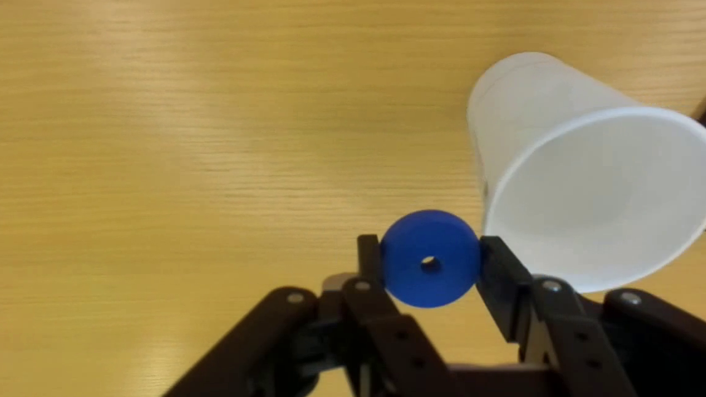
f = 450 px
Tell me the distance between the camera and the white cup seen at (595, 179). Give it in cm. Around 21.1 centimeters
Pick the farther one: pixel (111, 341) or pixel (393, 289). Pixel (111, 341)
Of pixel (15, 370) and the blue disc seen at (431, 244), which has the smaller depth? The blue disc seen at (431, 244)
